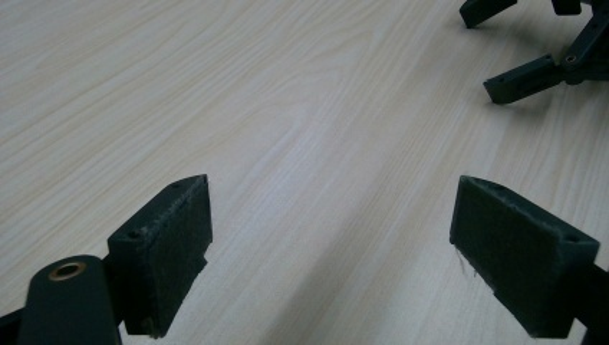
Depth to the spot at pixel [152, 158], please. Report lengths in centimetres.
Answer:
19.6
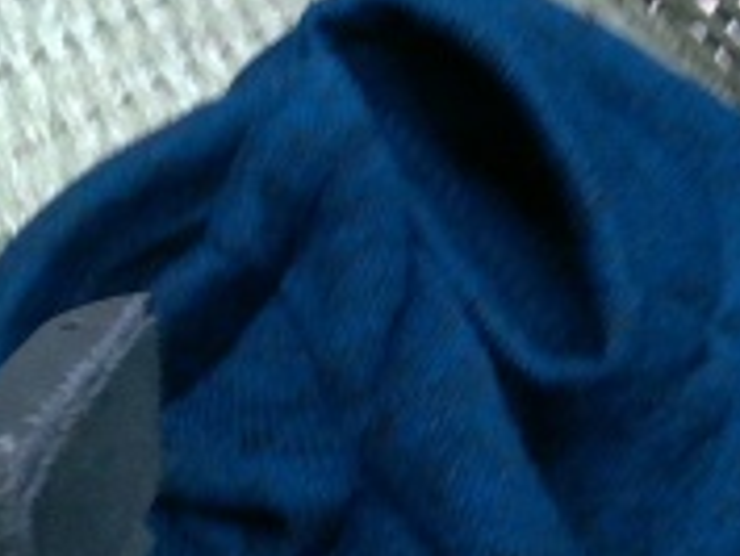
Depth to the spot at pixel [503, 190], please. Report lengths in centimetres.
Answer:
17.1
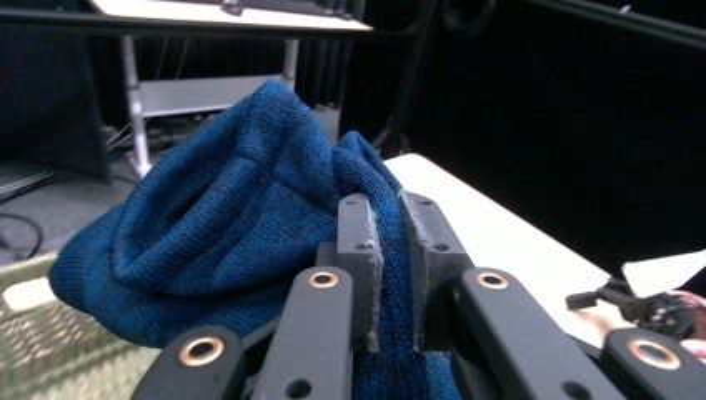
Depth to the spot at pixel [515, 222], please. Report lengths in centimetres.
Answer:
69.3
